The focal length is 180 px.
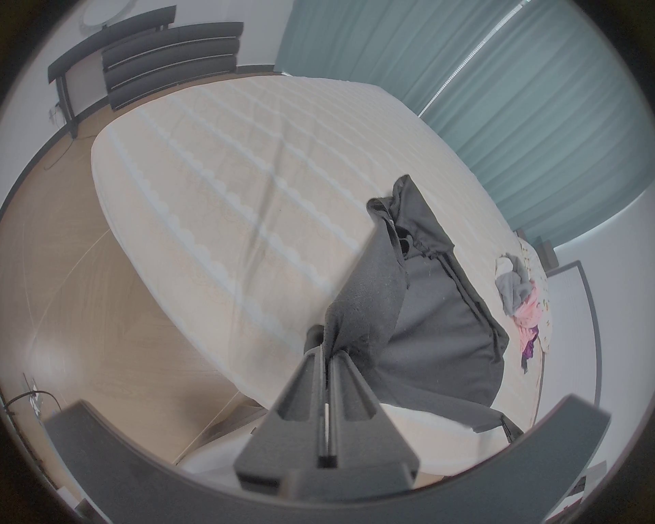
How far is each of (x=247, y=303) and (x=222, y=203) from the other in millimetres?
130

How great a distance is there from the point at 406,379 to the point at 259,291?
0.753 ft

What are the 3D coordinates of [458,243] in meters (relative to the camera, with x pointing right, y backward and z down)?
(0.344, -0.395, -0.048)

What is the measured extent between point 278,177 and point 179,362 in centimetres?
59.5

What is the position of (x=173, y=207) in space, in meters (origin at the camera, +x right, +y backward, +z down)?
(-0.192, -0.172, -0.068)

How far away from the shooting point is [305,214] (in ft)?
0.801

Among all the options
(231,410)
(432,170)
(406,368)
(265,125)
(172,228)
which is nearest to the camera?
(172,228)

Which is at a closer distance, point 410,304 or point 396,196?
point 410,304

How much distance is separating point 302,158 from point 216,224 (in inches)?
7.46

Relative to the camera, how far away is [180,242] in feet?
0.542

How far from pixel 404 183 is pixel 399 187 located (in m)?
0.014

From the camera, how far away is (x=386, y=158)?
1.311 feet

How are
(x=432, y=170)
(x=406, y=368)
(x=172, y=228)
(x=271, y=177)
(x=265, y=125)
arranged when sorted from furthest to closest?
(x=432, y=170) > (x=265, y=125) > (x=271, y=177) > (x=406, y=368) > (x=172, y=228)

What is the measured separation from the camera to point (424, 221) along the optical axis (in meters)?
0.287

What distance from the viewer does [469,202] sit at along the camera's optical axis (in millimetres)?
572

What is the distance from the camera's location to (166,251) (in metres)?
0.156

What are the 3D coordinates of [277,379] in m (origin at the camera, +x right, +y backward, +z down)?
(-0.051, -0.161, 0.123)

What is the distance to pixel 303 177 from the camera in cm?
26.7

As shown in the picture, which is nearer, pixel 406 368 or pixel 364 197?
pixel 406 368

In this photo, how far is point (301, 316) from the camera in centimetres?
19.2

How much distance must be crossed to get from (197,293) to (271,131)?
307 millimetres

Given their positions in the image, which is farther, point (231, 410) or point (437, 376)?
point (231, 410)

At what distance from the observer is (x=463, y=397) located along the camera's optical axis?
226mm
